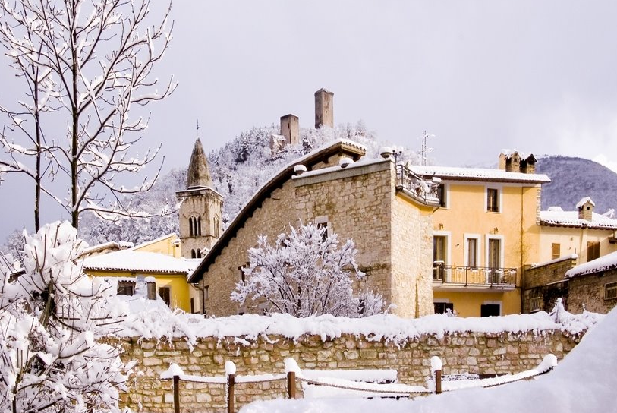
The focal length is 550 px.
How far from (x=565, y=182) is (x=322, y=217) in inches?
2488

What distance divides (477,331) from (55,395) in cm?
817

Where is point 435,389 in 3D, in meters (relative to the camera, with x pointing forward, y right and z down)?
(7.33, 1.67, 2.42)

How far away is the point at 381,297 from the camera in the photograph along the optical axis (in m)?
15.4

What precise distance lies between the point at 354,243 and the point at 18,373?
12678 millimetres

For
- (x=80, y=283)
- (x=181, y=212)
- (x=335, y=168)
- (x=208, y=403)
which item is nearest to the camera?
(x=80, y=283)

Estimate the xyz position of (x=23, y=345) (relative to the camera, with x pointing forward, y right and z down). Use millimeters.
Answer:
(4025, -2088, 1020)

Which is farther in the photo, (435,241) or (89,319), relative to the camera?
(435,241)

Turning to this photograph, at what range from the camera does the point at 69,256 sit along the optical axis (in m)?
4.57

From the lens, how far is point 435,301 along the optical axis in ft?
82.9

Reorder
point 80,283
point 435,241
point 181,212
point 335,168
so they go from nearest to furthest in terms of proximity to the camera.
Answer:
point 80,283, point 335,168, point 435,241, point 181,212

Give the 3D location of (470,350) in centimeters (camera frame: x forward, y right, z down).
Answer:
(1055, 308, 273)

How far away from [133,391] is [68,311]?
16.9ft

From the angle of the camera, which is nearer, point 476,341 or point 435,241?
point 476,341

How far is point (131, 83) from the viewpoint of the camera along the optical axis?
8.23 meters

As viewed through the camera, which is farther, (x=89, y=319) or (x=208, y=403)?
(x=208, y=403)

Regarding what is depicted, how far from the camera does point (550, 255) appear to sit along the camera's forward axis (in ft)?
89.1

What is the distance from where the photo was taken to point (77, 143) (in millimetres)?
7902

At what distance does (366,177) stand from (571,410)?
14.4 m

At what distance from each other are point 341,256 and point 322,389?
8206mm

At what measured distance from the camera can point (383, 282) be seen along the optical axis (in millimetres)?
15635

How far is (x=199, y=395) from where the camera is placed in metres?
9.20

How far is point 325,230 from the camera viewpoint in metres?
16.6
